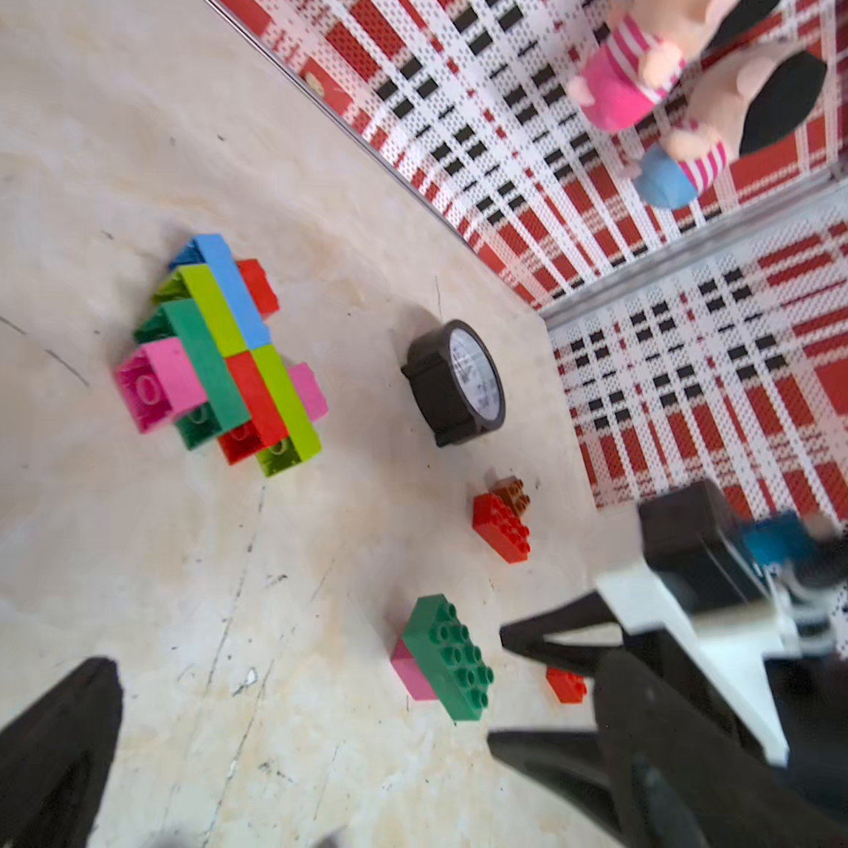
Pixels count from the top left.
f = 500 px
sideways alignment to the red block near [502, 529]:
right: 132 millimeters
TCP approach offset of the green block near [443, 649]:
139 millimeters
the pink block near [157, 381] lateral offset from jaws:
left: 88 millimeters
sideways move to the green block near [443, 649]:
right: 53 millimeters
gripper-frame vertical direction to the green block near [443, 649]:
down
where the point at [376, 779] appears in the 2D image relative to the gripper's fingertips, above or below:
below
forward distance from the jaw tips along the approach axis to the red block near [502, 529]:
284 millimeters
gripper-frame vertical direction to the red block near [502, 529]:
down
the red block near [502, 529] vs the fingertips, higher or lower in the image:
higher
